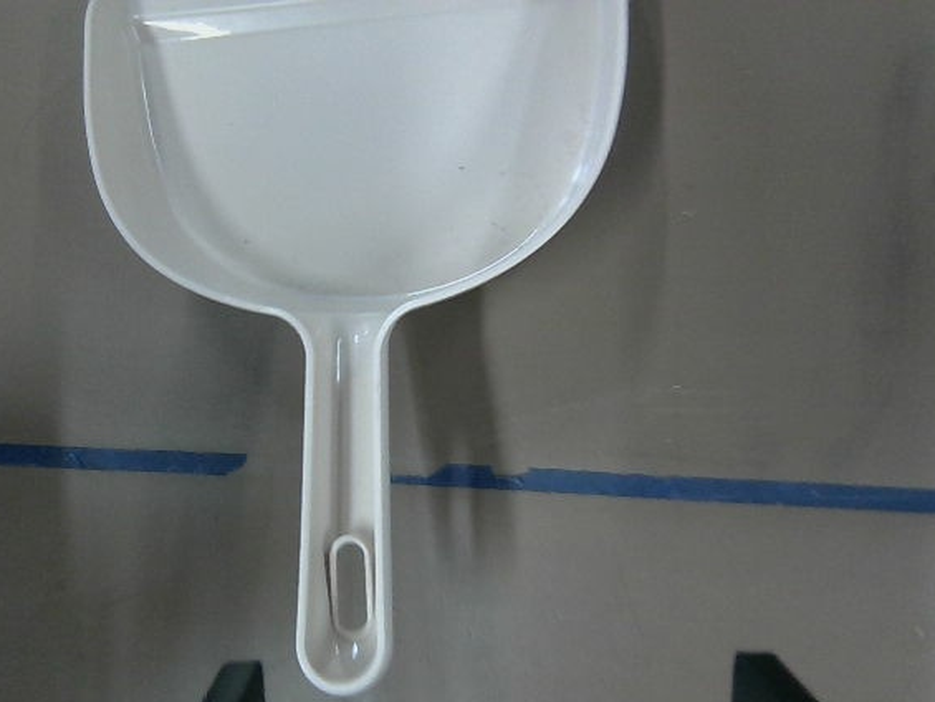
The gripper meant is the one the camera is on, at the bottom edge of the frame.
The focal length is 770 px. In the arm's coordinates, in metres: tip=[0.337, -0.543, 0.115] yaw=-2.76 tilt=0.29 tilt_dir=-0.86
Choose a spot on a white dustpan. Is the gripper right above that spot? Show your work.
White dustpan: pixel (330, 166)
Going straight down, the gripper lands at: (502, 607)
Gap right in the image ~ -0.061 m
Gap up in the image ~ 0.169 m
Image right, in the arm's axes = (cos(yaw), sin(yaw)) = (cos(-2.76), sin(-2.76)) = (-0.928, -0.372)
Image up, in the arm's axes = (-sin(yaw), cos(yaw)) = (0.372, -0.928)
Move = gap right * image right + gap up * image up = -0.061 * (-0.928, -0.372) + 0.169 * (0.372, -0.928) = (0.119, -0.134) m
Goal = tip + move = (0.337, -0.543) + (0.119, -0.134) = (0.456, -0.677) m
Distance to move = sqrt(0.119**2 + (-0.134)**2) = 0.179 m
Lined up (within 0.02 m)? 0.179 >= 0.02, so no
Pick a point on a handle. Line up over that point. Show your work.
Handle: pixel (353, 434)
Going straight down, the gripper lands at: (502, 607)
Gap right in the image ~ -0.042 m
Gap up in the image ~ 0.058 m
Image right, in the arm's axes = (cos(yaw), sin(yaw)) = (cos(-2.76), sin(-2.76)) = (-0.928, -0.372)
Image up, in the arm's axes = (-sin(yaw), cos(yaw)) = (0.372, -0.928)
Move = gap right * image right + gap up * image up = -0.042 * (-0.928, -0.372) + 0.058 * (0.372, -0.928) = (0.061, -0.038) m
Goal = tip + move = (0.337, -0.543) + (0.061, -0.038) = (0.398, -0.581) m
Distance to move = sqrt(0.061**2 + (-0.038)**2) = 0.072 m
Lined up already (within 0.02 m)? 0.072 >= 0.02, so no
